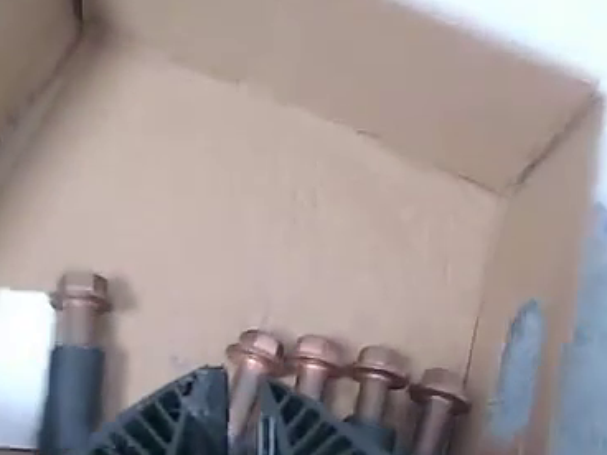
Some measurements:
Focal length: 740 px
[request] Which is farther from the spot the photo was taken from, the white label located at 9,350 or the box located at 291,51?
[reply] The box is further away.
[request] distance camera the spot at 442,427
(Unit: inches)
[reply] Its depth is about 9.7 in.
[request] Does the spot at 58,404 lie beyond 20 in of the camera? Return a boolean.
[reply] False
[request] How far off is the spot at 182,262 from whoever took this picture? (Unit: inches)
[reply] 10.4 in.
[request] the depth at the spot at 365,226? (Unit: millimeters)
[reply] Close to 290 mm.
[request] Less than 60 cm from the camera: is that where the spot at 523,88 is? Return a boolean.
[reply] True
